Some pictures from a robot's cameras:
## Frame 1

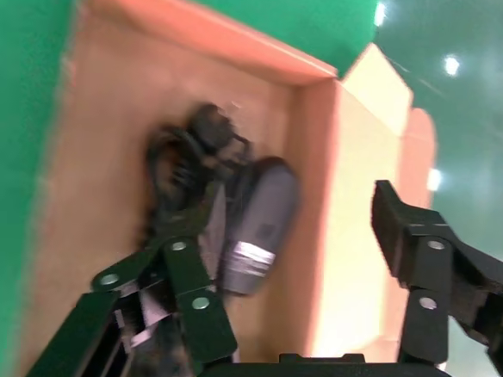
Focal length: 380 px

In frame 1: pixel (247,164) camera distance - 28 cm
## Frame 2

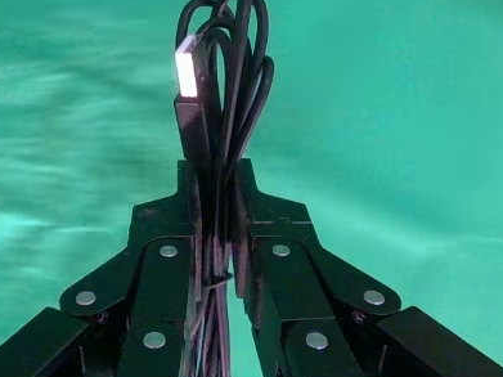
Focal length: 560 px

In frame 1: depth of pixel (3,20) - 22 cm
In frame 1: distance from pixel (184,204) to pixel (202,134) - 5 cm
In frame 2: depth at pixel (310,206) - 26 cm
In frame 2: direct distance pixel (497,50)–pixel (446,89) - 4 cm
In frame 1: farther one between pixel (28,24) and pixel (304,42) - pixel (304,42)
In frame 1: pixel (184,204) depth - 26 cm
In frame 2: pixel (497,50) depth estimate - 29 cm
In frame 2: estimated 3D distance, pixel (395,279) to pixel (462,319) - 5 cm
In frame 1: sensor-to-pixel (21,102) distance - 22 cm
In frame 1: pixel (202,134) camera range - 26 cm
